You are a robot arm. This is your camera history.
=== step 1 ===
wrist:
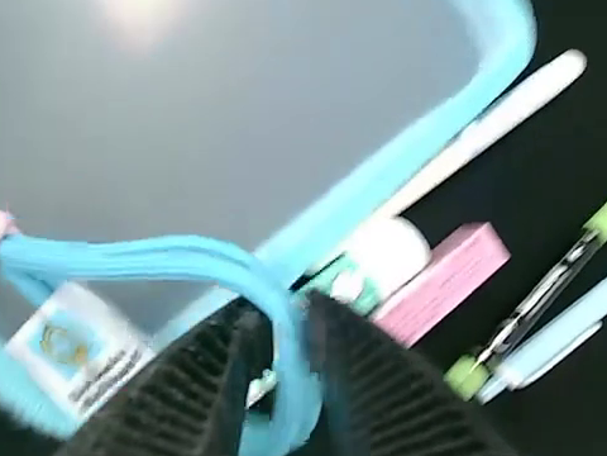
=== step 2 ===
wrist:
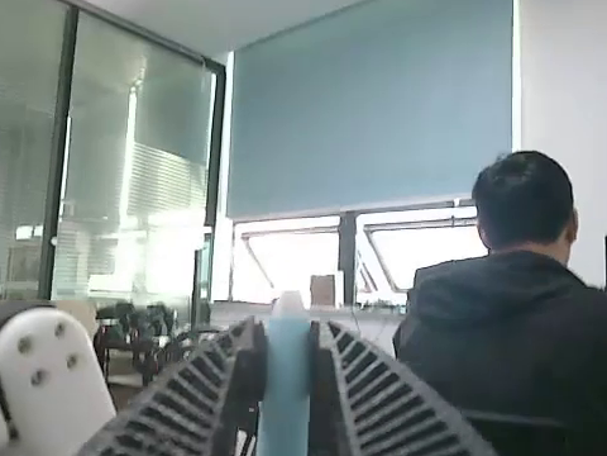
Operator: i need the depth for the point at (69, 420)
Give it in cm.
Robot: roughly 15.5 cm
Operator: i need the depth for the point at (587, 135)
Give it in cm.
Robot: roughly 216.0 cm
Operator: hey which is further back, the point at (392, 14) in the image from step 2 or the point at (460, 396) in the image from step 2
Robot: the point at (392, 14) in the image from step 2
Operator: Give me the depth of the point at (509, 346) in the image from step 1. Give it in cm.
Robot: roughly 20.8 cm
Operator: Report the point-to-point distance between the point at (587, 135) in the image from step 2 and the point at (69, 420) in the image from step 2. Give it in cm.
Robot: roughly 234.0 cm
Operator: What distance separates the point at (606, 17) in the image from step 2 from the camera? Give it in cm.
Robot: roughly 217.0 cm
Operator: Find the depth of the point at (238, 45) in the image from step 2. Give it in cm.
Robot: roughly 364.8 cm
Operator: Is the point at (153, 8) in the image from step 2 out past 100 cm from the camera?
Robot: yes
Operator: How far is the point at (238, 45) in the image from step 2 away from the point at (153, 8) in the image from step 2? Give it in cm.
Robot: roughly 56.2 cm
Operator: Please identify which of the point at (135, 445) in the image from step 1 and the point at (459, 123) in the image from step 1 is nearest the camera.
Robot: the point at (135, 445) in the image from step 1
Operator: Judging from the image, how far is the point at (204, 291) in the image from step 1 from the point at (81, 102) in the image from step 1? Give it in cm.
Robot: roughly 7.1 cm
